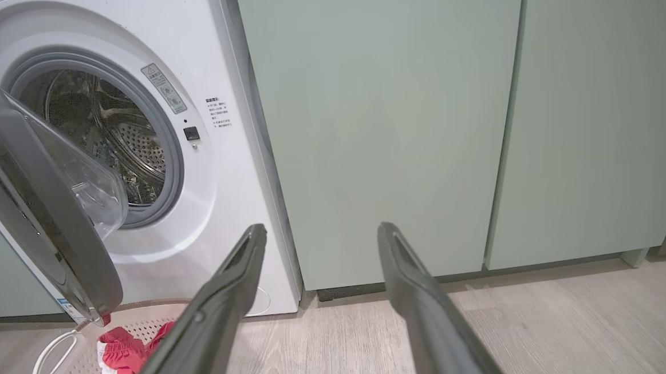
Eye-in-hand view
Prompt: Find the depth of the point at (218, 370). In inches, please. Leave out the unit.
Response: 2.4

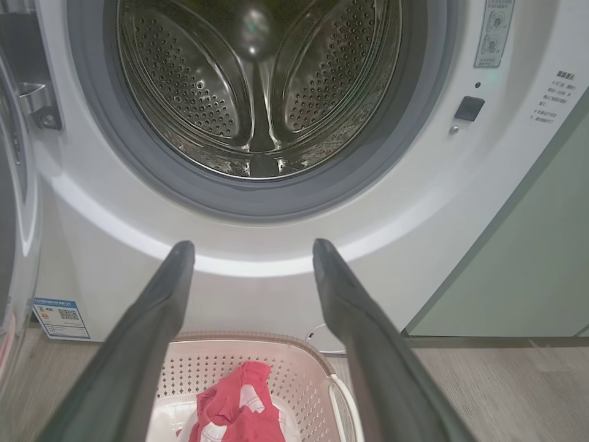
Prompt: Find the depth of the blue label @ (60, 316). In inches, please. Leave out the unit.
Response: 16.9

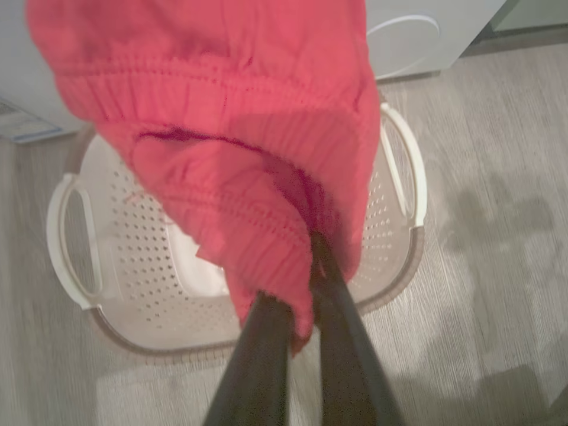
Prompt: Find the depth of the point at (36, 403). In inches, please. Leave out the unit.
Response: 15.2

